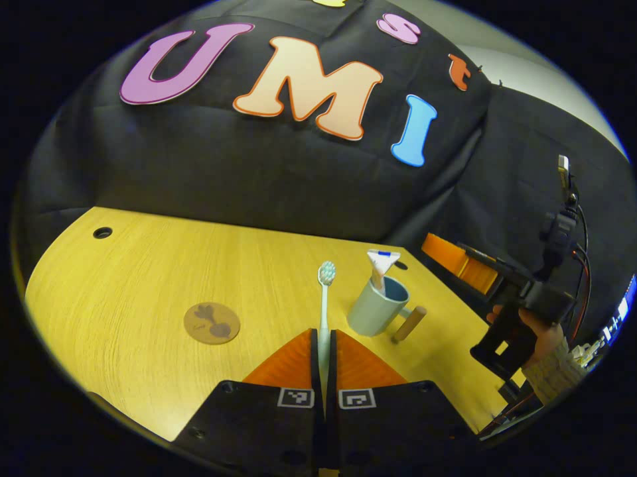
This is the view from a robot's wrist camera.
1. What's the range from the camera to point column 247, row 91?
It's 33.3 centimetres away.
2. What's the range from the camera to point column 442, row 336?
It's 32.9 centimetres away.
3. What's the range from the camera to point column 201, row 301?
It's 27.4 centimetres away.
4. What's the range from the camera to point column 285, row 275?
It's 40.8 centimetres away.
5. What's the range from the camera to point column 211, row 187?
It's 44.1 centimetres away.
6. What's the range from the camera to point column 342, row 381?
It's 7.7 centimetres away.
